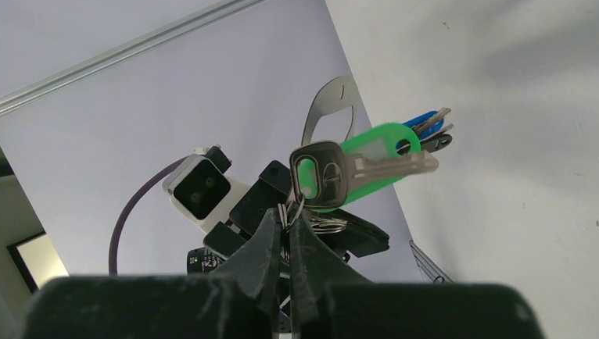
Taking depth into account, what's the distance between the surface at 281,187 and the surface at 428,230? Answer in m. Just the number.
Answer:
0.484
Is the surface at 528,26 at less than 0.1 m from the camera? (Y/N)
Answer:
N
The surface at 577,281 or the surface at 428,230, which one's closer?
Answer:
surface at 577,281
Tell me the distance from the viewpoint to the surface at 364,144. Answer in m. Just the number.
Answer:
0.154
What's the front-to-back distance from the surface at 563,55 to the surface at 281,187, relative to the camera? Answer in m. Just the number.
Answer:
0.067
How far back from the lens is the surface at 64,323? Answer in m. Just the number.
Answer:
0.030
